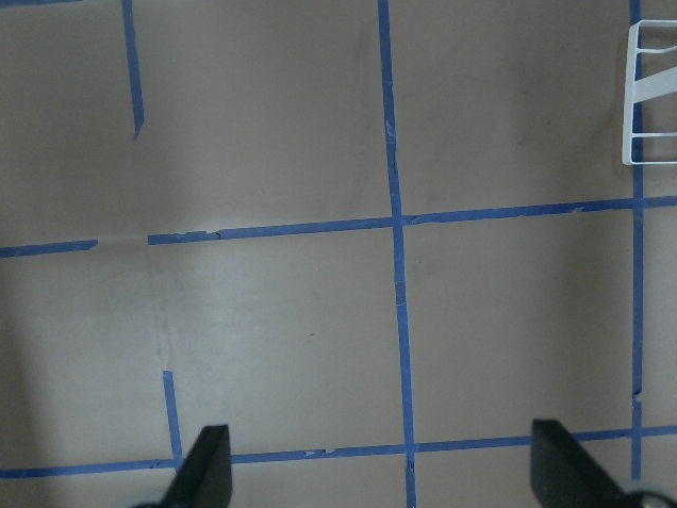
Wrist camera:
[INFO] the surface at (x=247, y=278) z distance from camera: 50.2 cm
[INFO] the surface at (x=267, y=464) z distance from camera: 52.7 cm
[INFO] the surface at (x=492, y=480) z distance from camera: 52.3 cm
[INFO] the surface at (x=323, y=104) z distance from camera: 47.9 cm
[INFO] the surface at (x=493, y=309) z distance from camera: 50.1 cm
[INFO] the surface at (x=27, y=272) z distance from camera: 50.5 cm
